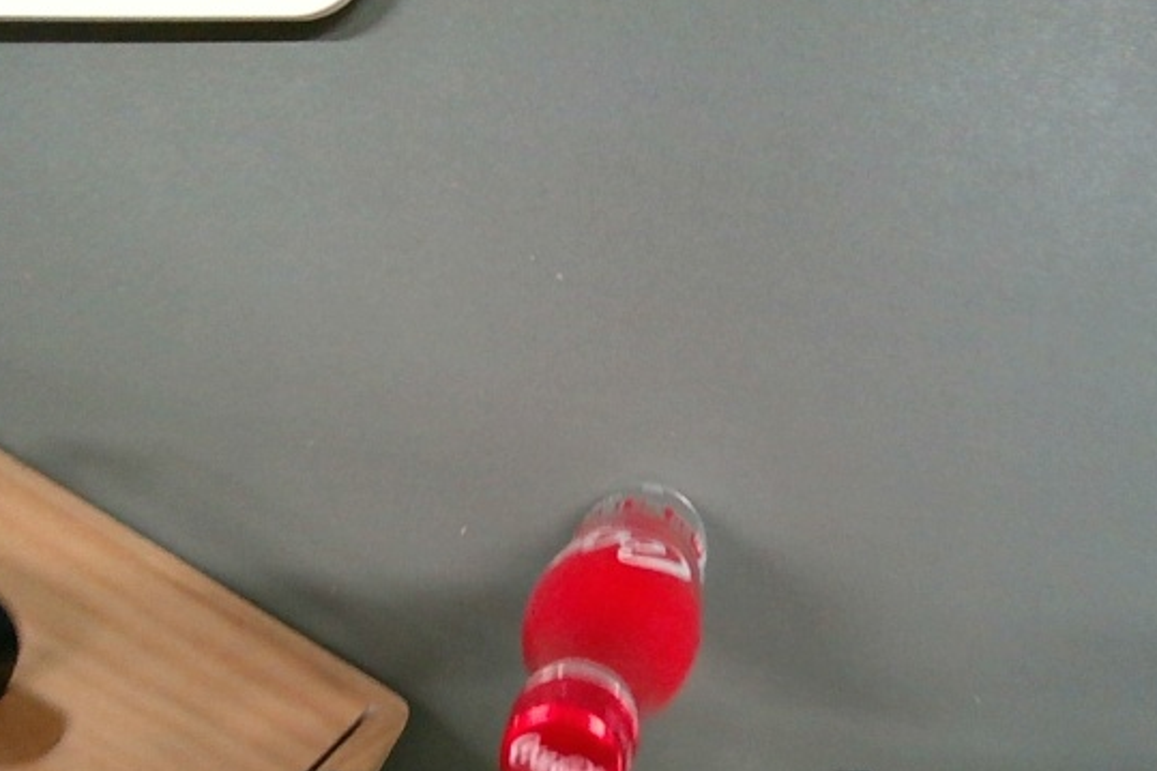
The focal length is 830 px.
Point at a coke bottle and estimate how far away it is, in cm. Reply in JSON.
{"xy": [614, 606], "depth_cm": 22.1}
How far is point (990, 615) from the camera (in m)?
0.341
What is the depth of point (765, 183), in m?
0.313
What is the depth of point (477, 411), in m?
0.340
